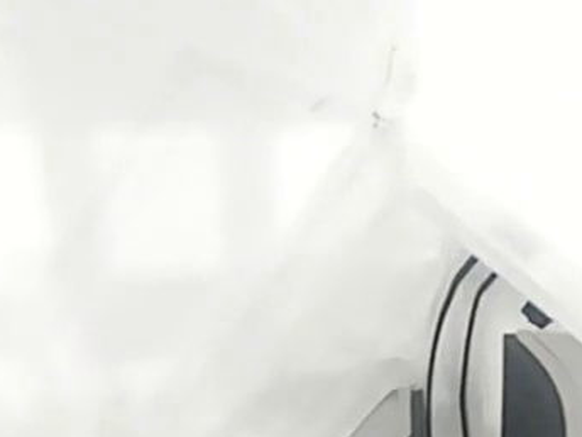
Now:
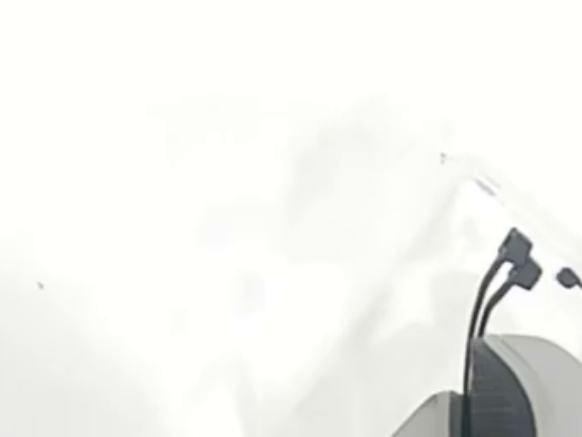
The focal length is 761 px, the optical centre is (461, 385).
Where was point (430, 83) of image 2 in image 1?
[354, 14]
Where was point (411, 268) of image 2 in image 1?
[330, 289]
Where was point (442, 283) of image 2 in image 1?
[374, 309]
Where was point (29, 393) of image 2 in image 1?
out of view
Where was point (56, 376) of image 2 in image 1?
out of view
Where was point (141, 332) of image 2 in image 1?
out of view
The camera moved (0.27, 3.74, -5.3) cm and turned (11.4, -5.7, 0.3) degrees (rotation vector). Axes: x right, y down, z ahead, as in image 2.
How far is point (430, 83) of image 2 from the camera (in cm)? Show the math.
Same point in image 1: (354, 14)
Lens distortion: small
With the camera's turn undone = (354, 14) rotated by (-11.4, 5.7, -0.3) degrees = (434, 190)
Disparity in y = 190 - 83 = 107 px
Pixels from centre = 190 - 385 = -195 px
Depth = (focal length · move down - pixels from centre · move ahead) / disparity = (761 · 3.74 - (-195) · (-5.3)) / 107 = (2846.14 - 1033.5) / 107 = 1812.64 / 107 = 16.9 cm
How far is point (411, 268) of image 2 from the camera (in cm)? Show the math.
Same point in image 1: (330, 289)
Lens distortion: small
With the camera's turn undone = (330, 289) rotated by (-11.4, 5.7, -0.3) degrees = (407, 442)
Disparity in y = 442 - 268 = 174 px
Pixels from centre = 442 - 385 = 57 px
Depth = (focal length · move down - pixels from centre · move ahead) / disparity = (761 · 3.74 - 57 · (-5.3)) / 174 = (2846.14 - (-302.1)) / 174 = 3148.24 / 174 = 18.1 cm
